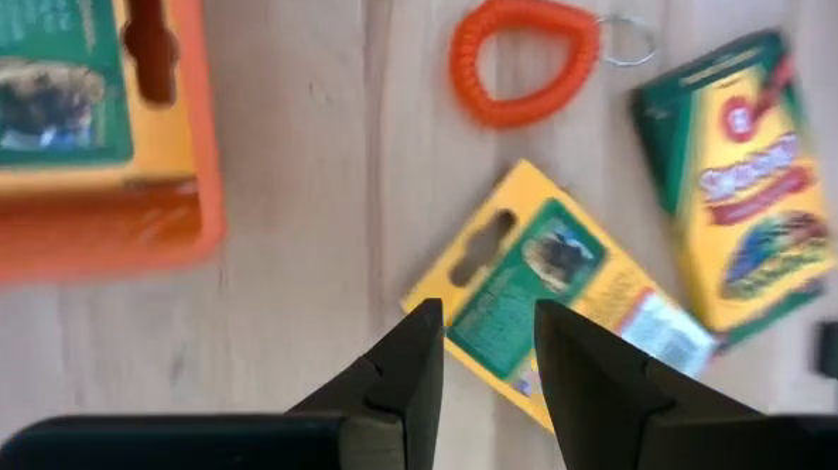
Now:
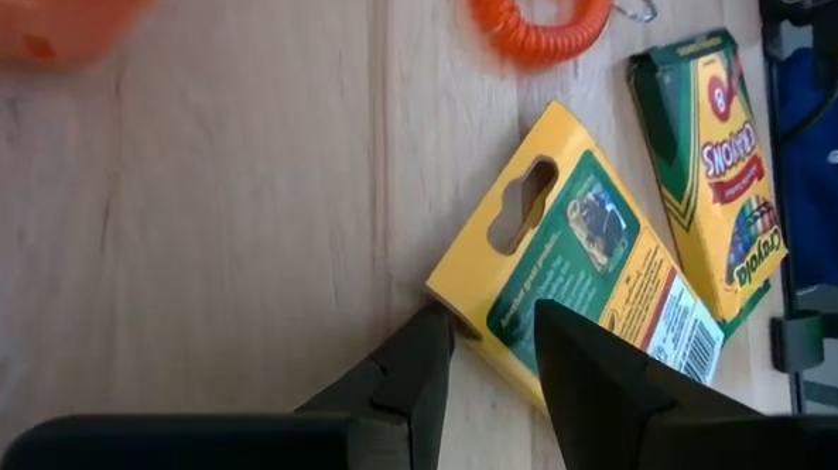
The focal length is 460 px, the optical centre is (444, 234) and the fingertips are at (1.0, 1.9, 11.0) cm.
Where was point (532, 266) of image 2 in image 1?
[486, 294]
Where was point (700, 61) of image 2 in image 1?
[713, 86]
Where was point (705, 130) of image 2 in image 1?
[709, 156]
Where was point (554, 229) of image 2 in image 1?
[509, 265]
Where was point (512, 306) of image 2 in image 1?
[470, 325]
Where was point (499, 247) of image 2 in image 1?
[456, 282]
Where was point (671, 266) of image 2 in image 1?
[646, 285]
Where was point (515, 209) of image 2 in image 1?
[474, 252]
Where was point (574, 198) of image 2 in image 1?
[531, 239]
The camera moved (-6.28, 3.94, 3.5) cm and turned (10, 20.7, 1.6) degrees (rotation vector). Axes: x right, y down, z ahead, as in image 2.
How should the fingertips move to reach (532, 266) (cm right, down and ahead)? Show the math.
Match in image 1: (486, 294)
Lens distortion: small
Without the rotation = (486, 294) rotated by (-10, -20.7, -1.6) degrees = (317, 384)
Shift in x = 317 - 532 = -215 px
Pixels from centre = 317 - 444 = -127 px
Depth = (focal length · move right - pixels from centre · move ahead) / shift = (460 · (-6.28) - (-127) · 3.5) / (-215) = (-2888.8 - (-444.5)) / (-215) = -2444.3 / (-215) = 11.4 cm
Right of the camera = (x - centre x) · depth / focal length = (532 - 444) · 11.4 / 460 = 2.2 cm
Down from the camera = (y - centre y) · depth / focal length = (266 - 234) · 11.4 / 460 = 0.8 cm
Offset = (right, down, depth) - fingertips = (2.2, 0.8, 11.4) - (1.0, 1.9, 11.0) = (1.2, -1.1, 0.4) cm
If I closed now, would that point be between the fingertips? maybe
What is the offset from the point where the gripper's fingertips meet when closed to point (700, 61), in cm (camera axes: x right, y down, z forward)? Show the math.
Match in image 1: (713, 86)
Lens distortion: small
Without the rotation = (713, 86) rotated by (-10, -20.7, -1.6) degrees = (514, 180)
Shift in x = 514 - 700 = -186 px
Pixels from centre = 514 - 444 = 70 px
Depth = (focal length · move right - pixels from centre · move ahead) / shift = (460 · (-6.28) - 70 · 3.5) / (-186) = (-2888.8 - 245) / (-186) = -3133.8 / (-186) = 16.8 cm
Right of the camera ≈ 9.4 cm
Down from the camera ≈ -6.5 cm
Offset = (right, down, depth) - fingertips = (9.4, -6.5, 16.8) - (1.0, 1.9, 11.0) = (8.4, -8.4, 5.8) cm
If I closed now, would that point be between the fingertips? no
